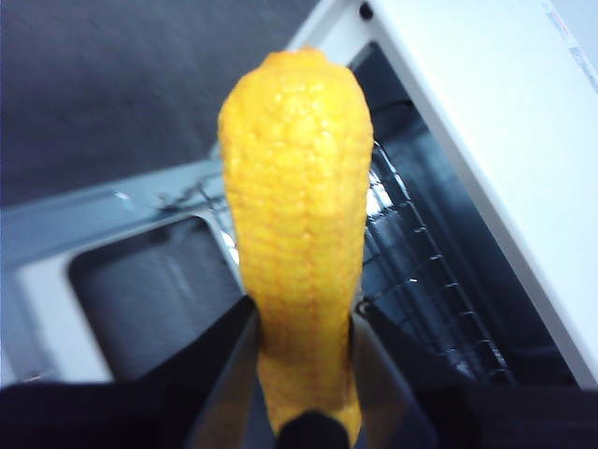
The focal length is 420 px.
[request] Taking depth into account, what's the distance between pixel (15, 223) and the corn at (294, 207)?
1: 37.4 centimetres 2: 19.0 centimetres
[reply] 2
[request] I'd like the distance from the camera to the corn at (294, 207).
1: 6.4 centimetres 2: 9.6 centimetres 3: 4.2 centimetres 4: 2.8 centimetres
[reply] 2
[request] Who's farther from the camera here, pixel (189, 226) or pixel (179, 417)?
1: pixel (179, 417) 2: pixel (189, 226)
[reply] 2
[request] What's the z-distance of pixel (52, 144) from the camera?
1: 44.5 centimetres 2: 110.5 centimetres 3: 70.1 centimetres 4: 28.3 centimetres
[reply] 4
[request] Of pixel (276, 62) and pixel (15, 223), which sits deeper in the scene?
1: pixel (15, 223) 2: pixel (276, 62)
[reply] 1
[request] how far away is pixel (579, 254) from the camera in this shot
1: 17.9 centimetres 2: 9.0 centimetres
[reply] 1
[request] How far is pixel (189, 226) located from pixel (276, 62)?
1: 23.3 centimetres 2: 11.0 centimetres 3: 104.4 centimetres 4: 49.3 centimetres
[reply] 1
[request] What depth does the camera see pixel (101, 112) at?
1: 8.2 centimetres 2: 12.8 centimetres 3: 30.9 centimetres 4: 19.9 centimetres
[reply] 3
